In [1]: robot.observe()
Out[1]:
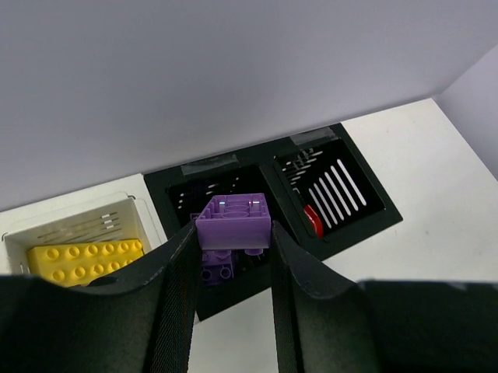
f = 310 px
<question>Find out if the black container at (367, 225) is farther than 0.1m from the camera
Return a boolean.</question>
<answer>True</answer>
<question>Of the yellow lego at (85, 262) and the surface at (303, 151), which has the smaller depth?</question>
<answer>The yellow lego at (85, 262).</answer>
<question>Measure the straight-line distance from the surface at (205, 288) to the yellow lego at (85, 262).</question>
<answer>0.100m.</answer>
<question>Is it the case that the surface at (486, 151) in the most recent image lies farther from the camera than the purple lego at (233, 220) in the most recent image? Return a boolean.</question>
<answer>True</answer>
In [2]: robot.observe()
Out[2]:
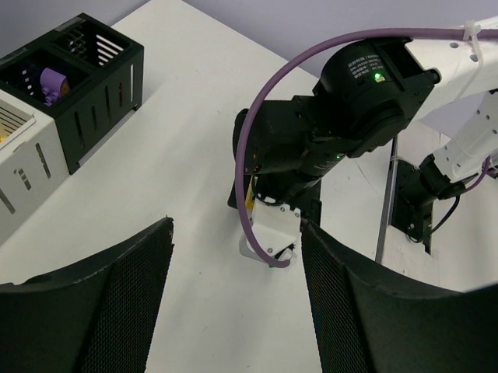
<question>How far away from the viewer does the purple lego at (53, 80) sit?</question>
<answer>0.426m.</answer>
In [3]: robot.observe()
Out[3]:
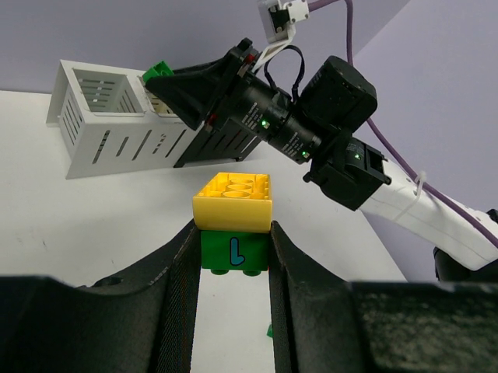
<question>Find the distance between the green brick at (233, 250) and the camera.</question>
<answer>0.130m.</answer>
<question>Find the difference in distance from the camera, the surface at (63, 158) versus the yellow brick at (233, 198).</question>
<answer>0.344m.</answer>
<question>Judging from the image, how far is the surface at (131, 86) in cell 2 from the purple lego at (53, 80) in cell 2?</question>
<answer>0.111m.</answer>
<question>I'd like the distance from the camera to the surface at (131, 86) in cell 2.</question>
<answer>0.496m.</answer>
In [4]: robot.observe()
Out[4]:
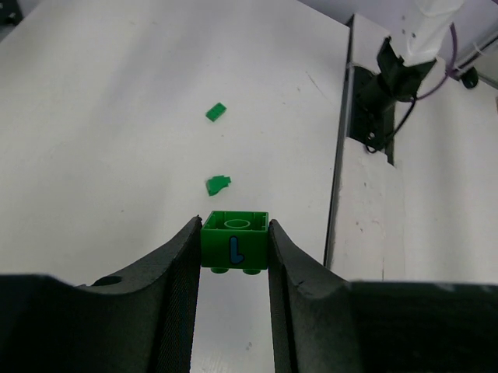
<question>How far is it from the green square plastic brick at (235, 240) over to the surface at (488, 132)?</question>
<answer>0.864m.</answer>
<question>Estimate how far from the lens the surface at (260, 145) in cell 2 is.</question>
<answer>0.259m.</answer>
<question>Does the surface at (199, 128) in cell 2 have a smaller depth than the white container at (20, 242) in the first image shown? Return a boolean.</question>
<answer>False</answer>
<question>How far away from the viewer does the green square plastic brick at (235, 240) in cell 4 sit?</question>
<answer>0.133m.</answer>
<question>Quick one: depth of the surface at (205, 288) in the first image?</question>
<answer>0.194m.</answer>
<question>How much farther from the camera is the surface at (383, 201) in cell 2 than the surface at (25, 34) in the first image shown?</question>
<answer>0.483m.</answer>
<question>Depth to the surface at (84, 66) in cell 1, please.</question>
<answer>0.205m.</answer>
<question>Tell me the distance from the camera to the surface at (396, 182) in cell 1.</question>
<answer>0.455m.</answer>
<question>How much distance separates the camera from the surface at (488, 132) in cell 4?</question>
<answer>0.738m.</answer>
